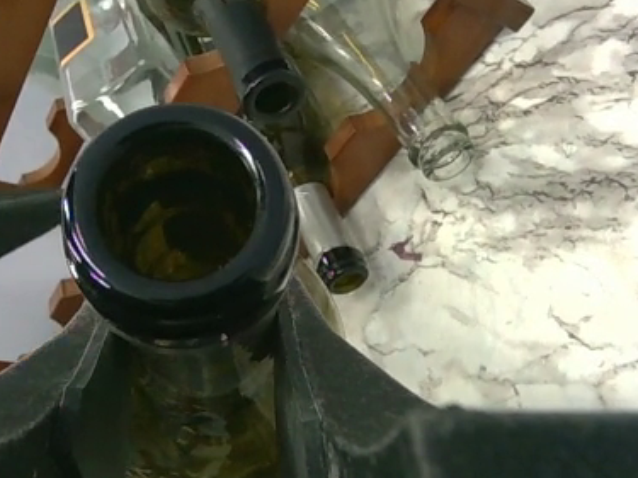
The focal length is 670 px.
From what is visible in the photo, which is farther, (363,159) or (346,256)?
(363,159)

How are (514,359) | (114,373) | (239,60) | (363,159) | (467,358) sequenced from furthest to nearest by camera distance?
(363,159)
(467,358)
(514,359)
(239,60)
(114,373)

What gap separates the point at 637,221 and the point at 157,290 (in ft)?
0.84

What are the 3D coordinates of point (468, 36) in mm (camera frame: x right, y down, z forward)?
(81, -111, 369)

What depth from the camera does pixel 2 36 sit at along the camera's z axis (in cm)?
28.6

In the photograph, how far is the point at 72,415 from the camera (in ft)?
0.24

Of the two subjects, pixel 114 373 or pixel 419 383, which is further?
pixel 419 383

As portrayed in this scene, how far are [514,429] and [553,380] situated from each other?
0.30 metres

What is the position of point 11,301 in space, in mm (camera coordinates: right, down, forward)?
(-385, 80, 800)

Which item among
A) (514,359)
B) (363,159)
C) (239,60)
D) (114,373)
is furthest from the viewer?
(363,159)

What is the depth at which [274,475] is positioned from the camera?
162 mm

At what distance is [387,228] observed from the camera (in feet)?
1.38

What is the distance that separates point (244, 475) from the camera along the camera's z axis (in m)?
0.16

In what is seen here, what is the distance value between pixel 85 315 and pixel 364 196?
34.0 cm

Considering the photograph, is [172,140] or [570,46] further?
[570,46]

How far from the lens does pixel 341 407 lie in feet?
0.26

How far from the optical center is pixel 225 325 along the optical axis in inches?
3.99

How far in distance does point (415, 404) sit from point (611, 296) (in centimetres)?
24.7

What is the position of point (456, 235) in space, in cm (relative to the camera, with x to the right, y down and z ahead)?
(7.4, -0.2, 37.6)

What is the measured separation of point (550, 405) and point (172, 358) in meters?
0.25

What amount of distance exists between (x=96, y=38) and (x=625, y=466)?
1.336 ft

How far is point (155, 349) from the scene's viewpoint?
0.344 ft

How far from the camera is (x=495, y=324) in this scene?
1.130 feet
